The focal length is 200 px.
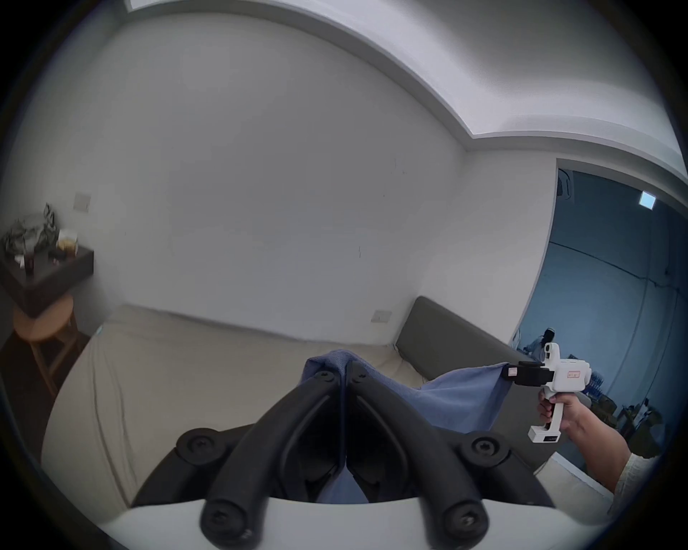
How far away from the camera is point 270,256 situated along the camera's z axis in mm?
1038

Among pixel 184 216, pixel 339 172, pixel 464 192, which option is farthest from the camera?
pixel 464 192

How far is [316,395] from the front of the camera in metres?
0.077

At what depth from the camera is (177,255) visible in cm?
81.8

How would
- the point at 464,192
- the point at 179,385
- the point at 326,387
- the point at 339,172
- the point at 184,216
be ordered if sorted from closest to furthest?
the point at 326,387, the point at 179,385, the point at 184,216, the point at 339,172, the point at 464,192

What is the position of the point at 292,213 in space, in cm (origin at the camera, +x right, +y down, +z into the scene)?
(-26.7, -32.6, 101.6)

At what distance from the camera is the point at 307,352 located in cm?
115.2

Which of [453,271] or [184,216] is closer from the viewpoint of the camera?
[184,216]

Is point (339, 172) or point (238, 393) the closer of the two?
point (238, 393)

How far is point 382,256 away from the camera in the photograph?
1336 millimetres

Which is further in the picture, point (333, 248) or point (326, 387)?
point (333, 248)

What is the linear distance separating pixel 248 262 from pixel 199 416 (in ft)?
2.515

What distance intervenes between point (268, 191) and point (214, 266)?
47.8 centimetres

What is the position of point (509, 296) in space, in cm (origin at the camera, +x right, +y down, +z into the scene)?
(101.5, 12.7, 98.3)

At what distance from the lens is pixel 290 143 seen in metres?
0.885

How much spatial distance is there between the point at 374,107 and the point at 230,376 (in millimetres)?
1642

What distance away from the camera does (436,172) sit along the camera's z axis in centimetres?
130.5

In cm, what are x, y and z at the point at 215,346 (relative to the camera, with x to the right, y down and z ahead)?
(-64.0, 35.5, 84.5)

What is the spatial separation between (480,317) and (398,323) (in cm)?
66.9

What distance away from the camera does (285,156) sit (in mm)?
900

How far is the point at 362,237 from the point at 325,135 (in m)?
0.643

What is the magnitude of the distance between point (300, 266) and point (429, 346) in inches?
41.22

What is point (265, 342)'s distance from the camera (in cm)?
107.6
